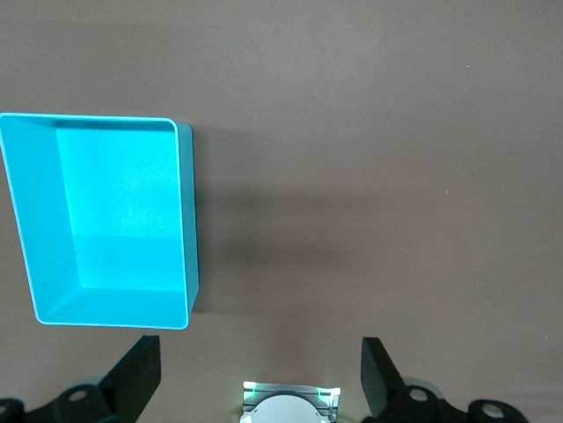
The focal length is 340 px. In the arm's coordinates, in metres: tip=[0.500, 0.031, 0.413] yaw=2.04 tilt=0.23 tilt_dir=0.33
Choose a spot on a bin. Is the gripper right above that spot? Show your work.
Bin: at (189, 221)
Going straight down, the gripper lands at: (284, 175)
Offset right in the picture ≈ -0.149 m
Offset up in the picture ≈ -0.059 m
Picture right, in the arm's axes = (cos(yaw), sin(yaw)) = (cos(2.04), sin(2.04)) = (-0.452, 0.892)
Picture up, in the arm's axes = (-sin(yaw), cos(yaw)) = (-0.892, -0.452)
Move = offset right · picture right + offset up · picture up = -0.149 · (-0.452, 0.892) + (-0.059) · (-0.892, -0.452) = (0.120, -0.106) m
New position = tip + move = (0.500, 0.031) + (0.120, -0.106) = (0.620, -0.075) m
Length of the move = √(0.120² + (-0.106)²) = 0.160 m
Lined up (within 0.02 m)? 0.160 ≥ 0.02, so no
